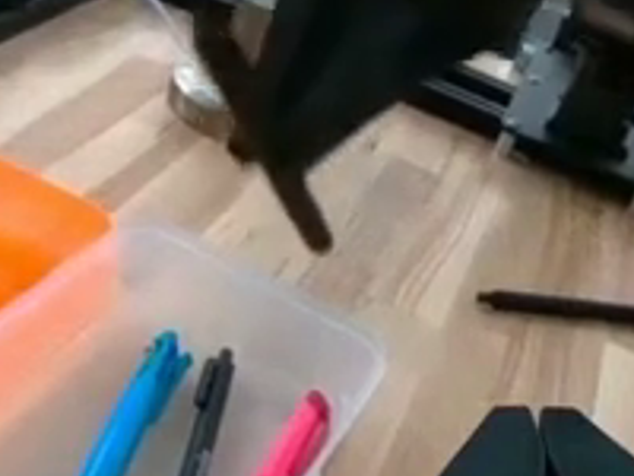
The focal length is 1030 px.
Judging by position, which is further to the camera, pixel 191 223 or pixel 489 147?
pixel 489 147

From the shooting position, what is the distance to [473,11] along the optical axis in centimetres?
27.3

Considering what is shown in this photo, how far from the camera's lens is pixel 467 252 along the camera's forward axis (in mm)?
609

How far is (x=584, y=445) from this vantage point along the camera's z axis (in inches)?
3.61

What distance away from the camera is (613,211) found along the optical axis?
0.715 meters

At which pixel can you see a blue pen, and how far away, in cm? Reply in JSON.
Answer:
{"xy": [115, 458], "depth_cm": 38.0}

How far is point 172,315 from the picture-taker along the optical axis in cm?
48.2

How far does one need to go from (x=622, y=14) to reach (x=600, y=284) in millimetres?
391

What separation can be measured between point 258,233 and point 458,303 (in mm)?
116

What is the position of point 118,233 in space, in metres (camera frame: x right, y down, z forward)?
(-0.086, -0.002, 0.469)

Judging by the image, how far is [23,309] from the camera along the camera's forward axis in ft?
1.334

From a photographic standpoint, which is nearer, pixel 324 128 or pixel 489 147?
pixel 324 128

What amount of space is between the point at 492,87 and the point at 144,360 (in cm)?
45.2

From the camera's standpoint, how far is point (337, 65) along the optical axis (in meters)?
0.277

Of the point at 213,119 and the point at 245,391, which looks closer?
the point at 245,391

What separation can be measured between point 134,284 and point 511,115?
1.199 feet

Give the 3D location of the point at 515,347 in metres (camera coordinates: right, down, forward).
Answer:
(0.107, 0.059, 0.541)

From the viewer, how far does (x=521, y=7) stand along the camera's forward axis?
27.3 centimetres
